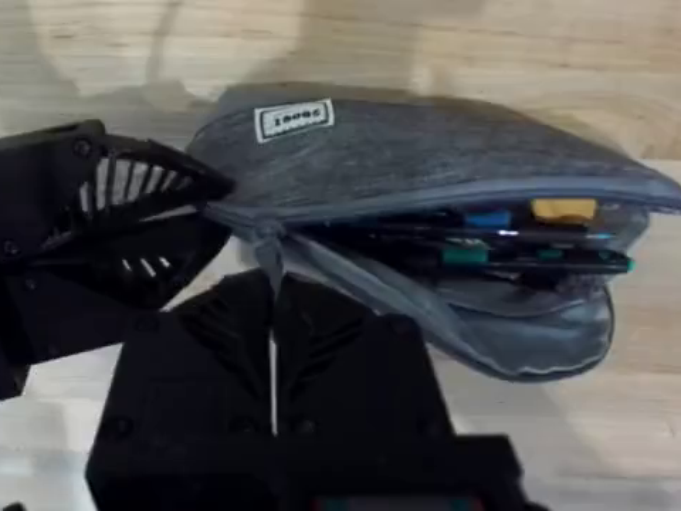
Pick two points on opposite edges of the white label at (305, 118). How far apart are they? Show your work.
Physical size ≈ 3.6 cm
Opposite edges: (256, 126), (333, 115)
Size in pixels = √((333 − 256)² + (126 − 115)²) = 78 px
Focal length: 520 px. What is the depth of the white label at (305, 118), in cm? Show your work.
Distance from the camera = focal length × physical size / size in pixels = 520 × 3.6 / 78 = 24.0 cm
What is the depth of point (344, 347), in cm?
13.1
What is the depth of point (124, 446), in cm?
10.2
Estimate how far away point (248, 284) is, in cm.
16.7
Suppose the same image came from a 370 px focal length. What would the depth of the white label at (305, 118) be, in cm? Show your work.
Distance from the camera = focal length × physical size / size in pixels = 370 × 3.6 / 78 = 17.1 cm
